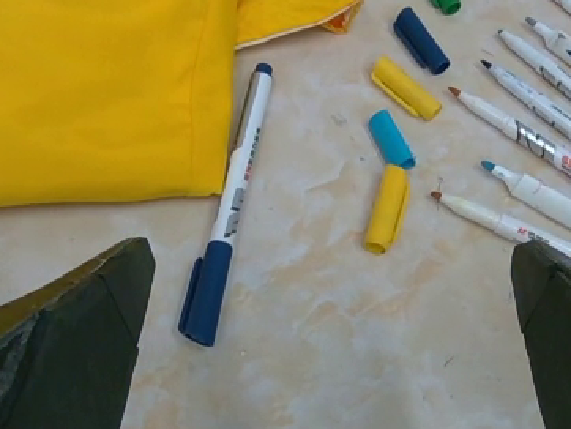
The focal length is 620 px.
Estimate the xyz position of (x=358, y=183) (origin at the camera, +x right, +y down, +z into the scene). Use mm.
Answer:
(35, -15, 288)

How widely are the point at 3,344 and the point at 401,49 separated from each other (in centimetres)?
28.5

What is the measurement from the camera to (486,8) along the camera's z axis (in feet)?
1.172

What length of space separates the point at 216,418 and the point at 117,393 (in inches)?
4.27

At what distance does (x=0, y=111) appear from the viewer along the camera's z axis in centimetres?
24.0

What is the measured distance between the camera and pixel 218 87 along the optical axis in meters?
0.282

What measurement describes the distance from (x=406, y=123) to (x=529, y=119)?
71mm

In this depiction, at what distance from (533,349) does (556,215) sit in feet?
0.577

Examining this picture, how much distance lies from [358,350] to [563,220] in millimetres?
121

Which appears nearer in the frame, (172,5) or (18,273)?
(18,273)

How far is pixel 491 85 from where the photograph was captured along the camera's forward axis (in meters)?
0.328

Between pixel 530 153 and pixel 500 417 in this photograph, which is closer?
pixel 500 417

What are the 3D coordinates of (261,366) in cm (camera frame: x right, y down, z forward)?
(-0.9, 5.9, 24.3)

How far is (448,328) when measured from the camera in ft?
0.853

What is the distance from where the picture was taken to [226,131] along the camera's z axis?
27.8 cm

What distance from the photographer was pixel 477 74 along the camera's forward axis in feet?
1.084

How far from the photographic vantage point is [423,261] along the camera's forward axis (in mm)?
273

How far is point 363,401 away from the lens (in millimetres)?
242

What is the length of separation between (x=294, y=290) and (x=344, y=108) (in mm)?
102

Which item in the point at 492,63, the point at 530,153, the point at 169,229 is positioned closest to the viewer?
the point at 169,229

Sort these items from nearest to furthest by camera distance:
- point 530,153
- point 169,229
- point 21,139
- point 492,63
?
point 21,139 < point 169,229 < point 530,153 < point 492,63

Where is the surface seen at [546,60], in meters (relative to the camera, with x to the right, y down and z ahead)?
(0.146, -0.086, 0.331)
